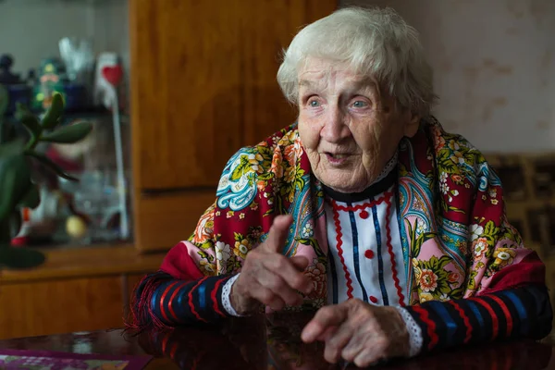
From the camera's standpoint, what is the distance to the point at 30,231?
2.44 m

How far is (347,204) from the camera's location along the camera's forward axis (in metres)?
1.45

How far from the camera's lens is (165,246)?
7.81 feet

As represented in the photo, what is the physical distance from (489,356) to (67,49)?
6.53ft

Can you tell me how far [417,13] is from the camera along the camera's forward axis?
2.95 meters

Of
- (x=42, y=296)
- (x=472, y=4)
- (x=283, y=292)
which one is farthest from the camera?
(x=472, y=4)

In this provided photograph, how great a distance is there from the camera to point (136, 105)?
2301mm

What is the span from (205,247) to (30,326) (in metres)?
1.15

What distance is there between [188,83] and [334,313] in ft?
4.89

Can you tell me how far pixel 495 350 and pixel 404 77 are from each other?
607 mm

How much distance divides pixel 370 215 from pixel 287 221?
436 millimetres

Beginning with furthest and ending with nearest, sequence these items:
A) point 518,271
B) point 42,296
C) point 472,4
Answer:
1. point 472,4
2. point 42,296
3. point 518,271

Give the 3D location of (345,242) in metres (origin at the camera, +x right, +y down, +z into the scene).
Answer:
(0.15, 0.13, 1.44)

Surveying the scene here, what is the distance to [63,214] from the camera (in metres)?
2.51

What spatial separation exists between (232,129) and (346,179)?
1.06 meters

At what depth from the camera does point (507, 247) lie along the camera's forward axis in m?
1.34

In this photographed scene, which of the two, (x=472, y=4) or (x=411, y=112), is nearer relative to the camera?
(x=411, y=112)

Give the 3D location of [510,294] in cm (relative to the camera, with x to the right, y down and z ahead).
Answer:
(42, 20, 118)

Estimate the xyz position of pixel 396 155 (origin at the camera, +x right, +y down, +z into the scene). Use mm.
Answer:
(266, -65, 1468)

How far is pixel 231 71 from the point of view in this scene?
2359 millimetres

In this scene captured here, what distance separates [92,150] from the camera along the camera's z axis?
255 cm

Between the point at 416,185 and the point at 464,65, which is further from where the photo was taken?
the point at 464,65

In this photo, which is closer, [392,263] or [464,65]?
[392,263]
